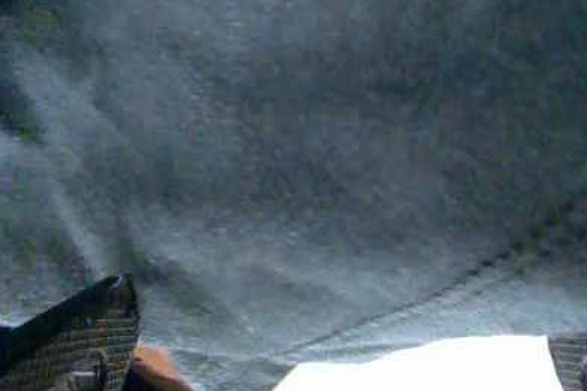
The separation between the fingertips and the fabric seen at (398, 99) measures 1.7 in.
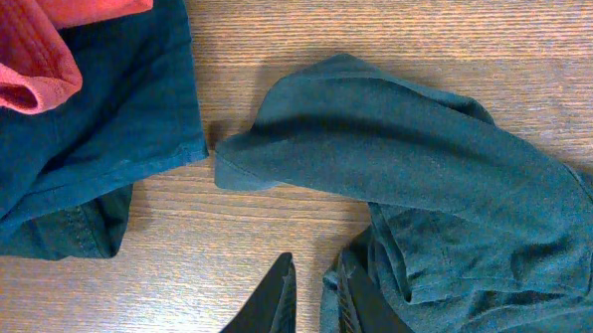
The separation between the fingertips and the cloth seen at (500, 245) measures 5.7 in.
